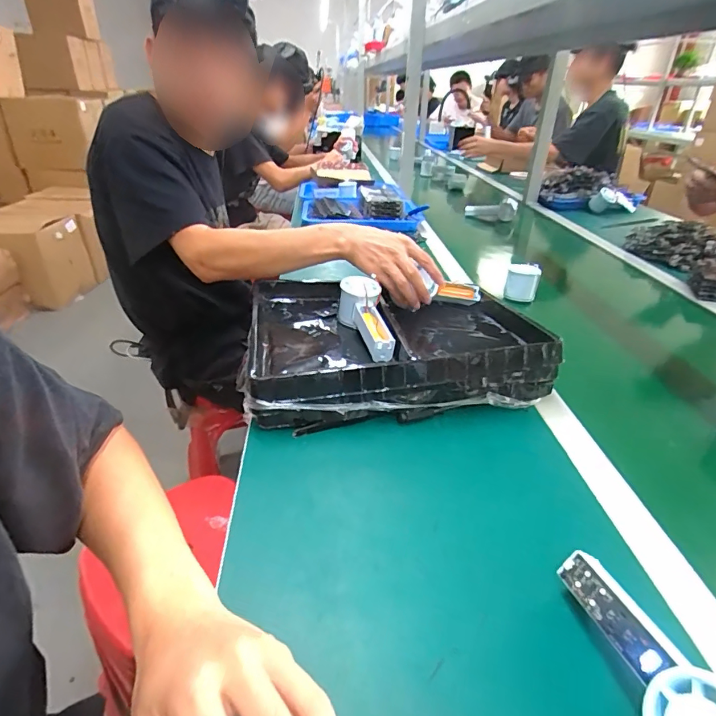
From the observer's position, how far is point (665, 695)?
254mm

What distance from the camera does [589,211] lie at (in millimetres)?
1504

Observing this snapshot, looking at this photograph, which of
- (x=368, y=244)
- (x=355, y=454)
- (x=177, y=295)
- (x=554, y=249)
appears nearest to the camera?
(x=355, y=454)

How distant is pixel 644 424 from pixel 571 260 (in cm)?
51.3

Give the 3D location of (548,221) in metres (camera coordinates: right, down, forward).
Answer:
(0.583, -0.419, 1.386)

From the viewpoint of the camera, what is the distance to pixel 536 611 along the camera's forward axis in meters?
0.346

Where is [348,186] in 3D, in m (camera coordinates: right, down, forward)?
(-0.029, -0.551, 1.463)

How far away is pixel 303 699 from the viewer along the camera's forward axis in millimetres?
231

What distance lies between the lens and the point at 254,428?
1.681ft

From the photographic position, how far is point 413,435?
526 millimetres

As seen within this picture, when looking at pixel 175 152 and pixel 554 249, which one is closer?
pixel 175 152

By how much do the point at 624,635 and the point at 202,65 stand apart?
0.983m

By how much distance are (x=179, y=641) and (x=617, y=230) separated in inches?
56.65

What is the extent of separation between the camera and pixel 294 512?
1.381ft

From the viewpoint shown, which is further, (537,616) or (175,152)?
(175,152)

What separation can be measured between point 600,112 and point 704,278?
49.15 inches

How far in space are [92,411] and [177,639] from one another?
0.212 m

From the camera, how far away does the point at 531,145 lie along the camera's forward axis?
77.23 inches

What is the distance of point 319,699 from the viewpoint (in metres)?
0.234

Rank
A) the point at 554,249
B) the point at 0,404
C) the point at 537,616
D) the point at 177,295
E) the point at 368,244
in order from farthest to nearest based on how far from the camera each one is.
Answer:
the point at 554,249 > the point at 177,295 > the point at 368,244 > the point at 537,616 > the point at 0,404

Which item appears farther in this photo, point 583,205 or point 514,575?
point 583,205

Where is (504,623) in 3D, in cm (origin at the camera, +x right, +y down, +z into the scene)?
(10.9, 19.8, 33.9)

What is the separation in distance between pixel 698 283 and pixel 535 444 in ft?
2.148
